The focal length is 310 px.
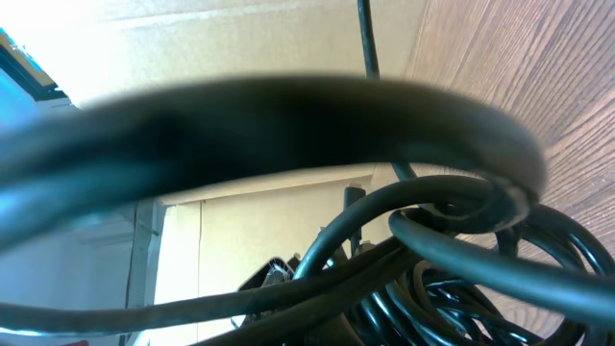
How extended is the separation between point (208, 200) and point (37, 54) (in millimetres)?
695

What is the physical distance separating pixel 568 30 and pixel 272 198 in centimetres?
96.9

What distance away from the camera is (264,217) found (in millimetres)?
1144

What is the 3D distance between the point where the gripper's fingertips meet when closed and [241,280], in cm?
101.7

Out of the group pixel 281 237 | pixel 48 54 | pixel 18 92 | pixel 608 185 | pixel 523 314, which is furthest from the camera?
pixel 18 92

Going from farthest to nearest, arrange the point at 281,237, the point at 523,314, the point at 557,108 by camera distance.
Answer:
the point at 281,237 → the point at 523,314 → the point at 557,108

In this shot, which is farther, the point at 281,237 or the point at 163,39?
the point at 281,237

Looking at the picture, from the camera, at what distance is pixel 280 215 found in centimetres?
114.9

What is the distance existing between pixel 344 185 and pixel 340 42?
648 millimetres

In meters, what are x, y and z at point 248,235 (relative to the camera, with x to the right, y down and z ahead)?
(-0.201, 0.231, 1.112)

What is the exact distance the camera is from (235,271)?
1.05 metres

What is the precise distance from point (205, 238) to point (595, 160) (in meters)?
1.05

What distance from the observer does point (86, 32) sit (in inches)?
21.73

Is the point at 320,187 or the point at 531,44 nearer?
the point at 531,44

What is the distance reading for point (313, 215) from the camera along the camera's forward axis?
115.0cm

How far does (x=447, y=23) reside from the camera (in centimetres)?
54.8

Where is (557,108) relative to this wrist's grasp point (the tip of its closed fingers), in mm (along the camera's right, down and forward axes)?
(299, -109, 270)

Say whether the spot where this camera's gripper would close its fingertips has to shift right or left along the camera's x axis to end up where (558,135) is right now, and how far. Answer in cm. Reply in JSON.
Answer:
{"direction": "right", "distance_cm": 30.5}

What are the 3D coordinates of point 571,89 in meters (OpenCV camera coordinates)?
(0.298, -0.091, 0.346)

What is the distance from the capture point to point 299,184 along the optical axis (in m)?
1.18

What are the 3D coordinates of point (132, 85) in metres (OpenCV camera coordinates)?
(-0.370, -0.184, 0.663)

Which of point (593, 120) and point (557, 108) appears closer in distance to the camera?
point (593, 120)

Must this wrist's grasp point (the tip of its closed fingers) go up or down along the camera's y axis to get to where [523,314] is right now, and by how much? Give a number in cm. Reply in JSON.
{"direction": "down", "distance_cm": 18.8}

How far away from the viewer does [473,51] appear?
49.3 centimetres

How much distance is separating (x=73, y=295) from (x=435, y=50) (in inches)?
149.74

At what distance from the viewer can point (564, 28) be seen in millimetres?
343

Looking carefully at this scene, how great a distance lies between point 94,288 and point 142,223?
766mm
